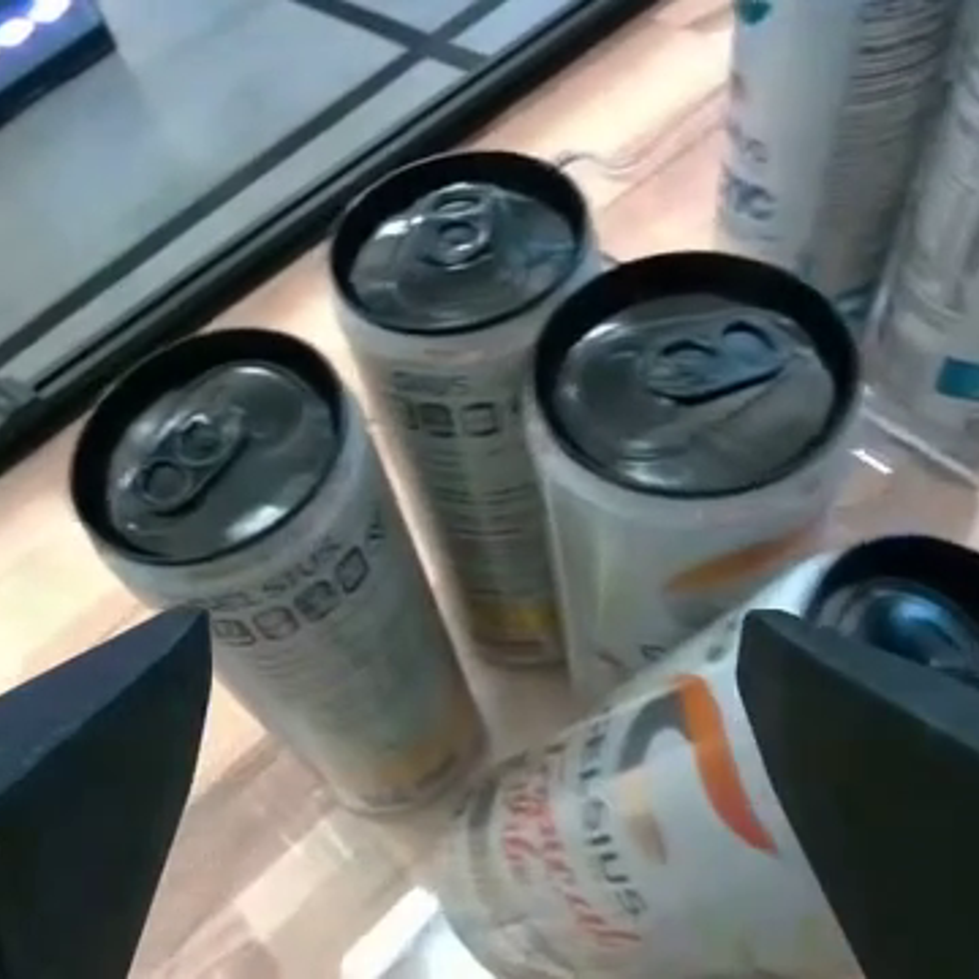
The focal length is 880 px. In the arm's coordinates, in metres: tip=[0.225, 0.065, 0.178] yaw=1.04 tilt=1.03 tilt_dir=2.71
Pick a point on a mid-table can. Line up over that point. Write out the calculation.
Mid-table can: pixel (460, 243)
Where the gripper would land: (540, 957)
Gap right in the picture ≈ 0.001 m
Gap up in the picture ≈ 0.103 m
Picture right, in the arm's axes = (cos(yaw), sin(yaw)) = (cos(1.04), sin(1.04)) = (0.506, 0.862)
Picture up, in the arm's axes = (-sin(yaw), cos(yaw)) = (-0.862, 0.506)
Move = gap right × picture right + gap up × picture up = 0.001 × (0.506, 0.862) + 0.103 × (-0.862, 0.506) = (-0.088, 0.053) m
Target = tip + move = (0.225, 0.065) + (-0.088, 0.053) = (0.137, 0.118) m
Distance to move = √((-0.088)² + 0.053²) = 0.103 m
Lined up before the move (within 0.02 m)? 0.103 ≥ 0.02, so no
